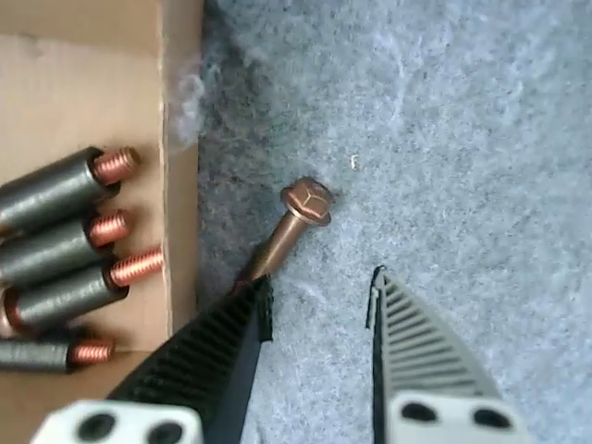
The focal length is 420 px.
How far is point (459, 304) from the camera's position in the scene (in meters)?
0.183

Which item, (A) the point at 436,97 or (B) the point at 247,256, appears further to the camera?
(B) the point at 247,256

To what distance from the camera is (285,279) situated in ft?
0.566

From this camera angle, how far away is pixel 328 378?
7.77 inches

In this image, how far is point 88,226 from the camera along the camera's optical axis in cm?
14.3

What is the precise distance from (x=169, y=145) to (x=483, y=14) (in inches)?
4.25

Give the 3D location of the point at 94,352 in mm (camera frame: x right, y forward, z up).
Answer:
(-80, 167, -52)

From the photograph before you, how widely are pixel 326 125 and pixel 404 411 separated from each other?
99mm

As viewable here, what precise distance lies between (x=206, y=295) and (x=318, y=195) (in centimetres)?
6.7

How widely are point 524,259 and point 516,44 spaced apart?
0.086 m

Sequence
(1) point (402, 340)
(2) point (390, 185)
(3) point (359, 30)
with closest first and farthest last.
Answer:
1. (1) point (402, 340)
2. (3) point (359, 30)
3. (2) point (390, 185)

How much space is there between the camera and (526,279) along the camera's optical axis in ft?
0.589

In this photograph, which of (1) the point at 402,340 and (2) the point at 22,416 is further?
(2) the point at 22,416

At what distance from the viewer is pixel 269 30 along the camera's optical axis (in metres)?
0.133

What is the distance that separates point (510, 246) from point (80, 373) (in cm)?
18.2

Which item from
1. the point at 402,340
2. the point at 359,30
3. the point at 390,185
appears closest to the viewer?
the point at 402,340

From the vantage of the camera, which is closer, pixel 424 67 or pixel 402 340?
pixel 402 340

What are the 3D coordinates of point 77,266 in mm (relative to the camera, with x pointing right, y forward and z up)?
(-77, 147, -16)

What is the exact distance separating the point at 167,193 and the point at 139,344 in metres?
0.104

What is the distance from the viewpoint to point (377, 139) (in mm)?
150

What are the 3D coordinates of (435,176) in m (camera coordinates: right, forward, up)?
(0.052, 0.157, 0.017)

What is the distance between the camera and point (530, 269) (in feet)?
0.582

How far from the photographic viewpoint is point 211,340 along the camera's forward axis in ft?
0.327
